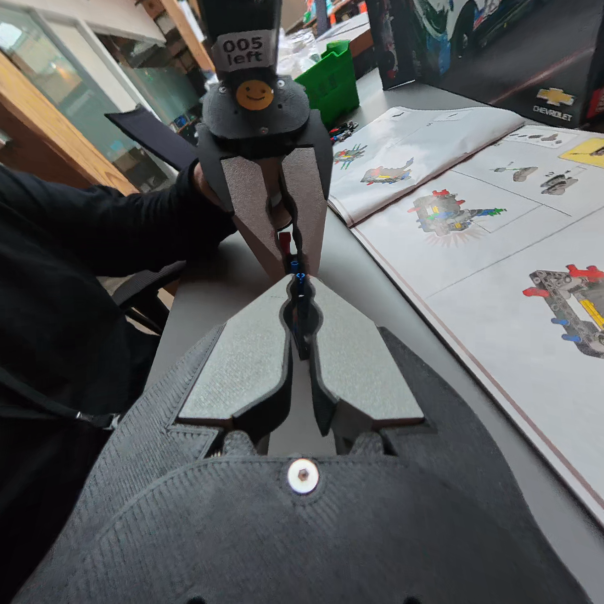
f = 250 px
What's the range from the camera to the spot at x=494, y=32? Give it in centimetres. 26.0
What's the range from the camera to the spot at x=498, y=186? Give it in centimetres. 21.3
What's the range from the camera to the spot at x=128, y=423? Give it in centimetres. 6.3
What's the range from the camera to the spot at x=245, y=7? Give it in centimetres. 13.3
